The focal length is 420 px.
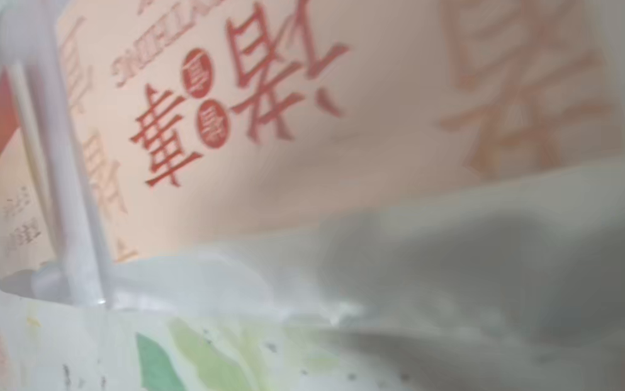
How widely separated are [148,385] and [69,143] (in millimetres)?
108

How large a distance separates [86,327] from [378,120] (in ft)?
0.661

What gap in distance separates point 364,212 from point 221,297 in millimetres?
59

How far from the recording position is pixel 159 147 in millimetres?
131

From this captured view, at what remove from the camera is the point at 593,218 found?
3.21 inches

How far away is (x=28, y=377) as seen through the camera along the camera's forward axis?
30.5 centimetres

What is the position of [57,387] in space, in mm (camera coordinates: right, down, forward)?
(-175, 126, 261)

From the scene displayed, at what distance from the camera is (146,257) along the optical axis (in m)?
0.150

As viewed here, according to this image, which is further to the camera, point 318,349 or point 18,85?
point 18,85

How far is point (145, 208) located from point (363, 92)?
0.287 ft

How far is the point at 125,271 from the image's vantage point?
160 millimetres

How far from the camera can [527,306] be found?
3.53 inches

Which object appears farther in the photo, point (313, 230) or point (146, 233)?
point (146, 233)

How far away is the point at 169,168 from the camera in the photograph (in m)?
0.130

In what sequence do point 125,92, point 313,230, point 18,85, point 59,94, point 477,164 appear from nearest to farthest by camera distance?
1. point 477,164
2. point 313,230
3. point 125,92
4. point 59,94
5. point 18,85

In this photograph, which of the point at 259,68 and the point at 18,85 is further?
the point at 18,85

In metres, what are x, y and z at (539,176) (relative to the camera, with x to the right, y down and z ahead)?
(0.035, -0.003, 0.083)

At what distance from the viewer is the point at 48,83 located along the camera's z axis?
6.45 inches

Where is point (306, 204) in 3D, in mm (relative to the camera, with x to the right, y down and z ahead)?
(-3, 2, 107)

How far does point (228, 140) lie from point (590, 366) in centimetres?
8.2

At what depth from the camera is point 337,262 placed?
0.351 feet

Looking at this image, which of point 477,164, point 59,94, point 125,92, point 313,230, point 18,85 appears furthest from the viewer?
point 18,85

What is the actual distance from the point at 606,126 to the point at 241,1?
0.073 m
